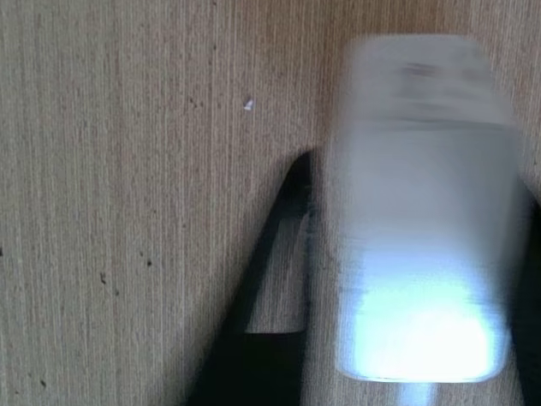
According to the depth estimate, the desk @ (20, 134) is 16.0 centimetres from the camera.
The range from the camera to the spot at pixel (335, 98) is 14.3 centimetres.
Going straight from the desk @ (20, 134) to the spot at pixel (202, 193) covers 5.1 centimetres.
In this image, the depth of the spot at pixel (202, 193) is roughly 15.7 centimetres.
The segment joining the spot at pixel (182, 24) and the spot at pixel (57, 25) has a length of 3.2 centimetres.
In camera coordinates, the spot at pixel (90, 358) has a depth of 17.4 centimetres.
